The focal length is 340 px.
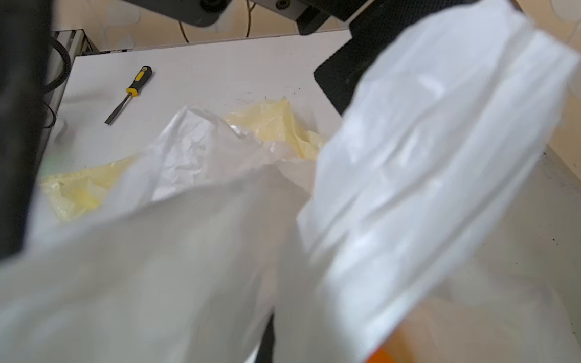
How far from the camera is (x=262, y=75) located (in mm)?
588

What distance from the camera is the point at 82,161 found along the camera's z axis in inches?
18.43

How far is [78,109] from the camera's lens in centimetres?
52.6

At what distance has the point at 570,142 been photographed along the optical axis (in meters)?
0.496

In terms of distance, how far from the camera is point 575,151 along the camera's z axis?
1.618 feet

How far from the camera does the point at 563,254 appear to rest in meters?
0.419
